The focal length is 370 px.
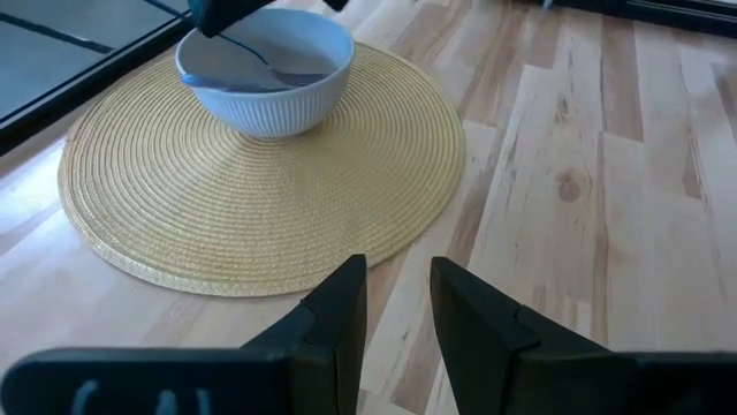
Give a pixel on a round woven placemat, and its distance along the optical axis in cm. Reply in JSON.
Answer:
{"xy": [265, 197], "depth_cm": 31.0}

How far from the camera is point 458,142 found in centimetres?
35.8

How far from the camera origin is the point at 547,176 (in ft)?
1.098

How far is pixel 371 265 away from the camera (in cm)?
27.3

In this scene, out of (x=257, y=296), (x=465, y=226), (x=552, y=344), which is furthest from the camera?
(x=465, y=226)

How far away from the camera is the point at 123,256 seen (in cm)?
27.1

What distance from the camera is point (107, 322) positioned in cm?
24.2

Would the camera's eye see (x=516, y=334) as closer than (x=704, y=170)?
Yes

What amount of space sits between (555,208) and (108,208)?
1.205 ft

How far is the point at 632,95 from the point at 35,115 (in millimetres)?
622

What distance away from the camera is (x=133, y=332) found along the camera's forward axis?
23.8cm

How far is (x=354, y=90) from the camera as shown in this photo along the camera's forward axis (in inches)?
16.00

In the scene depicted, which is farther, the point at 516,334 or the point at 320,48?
the point at 320,48

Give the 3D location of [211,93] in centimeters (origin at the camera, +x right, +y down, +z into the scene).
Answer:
(-11.8, -8.7, 27.5)

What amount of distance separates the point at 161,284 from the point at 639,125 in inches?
18.29

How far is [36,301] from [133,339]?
0.259ft

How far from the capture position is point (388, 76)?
42.4 cm

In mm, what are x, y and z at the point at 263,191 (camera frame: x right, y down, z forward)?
(-91, -17, 314)

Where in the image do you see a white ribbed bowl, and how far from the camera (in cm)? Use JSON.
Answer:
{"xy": [271, 69], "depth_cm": 37.9}
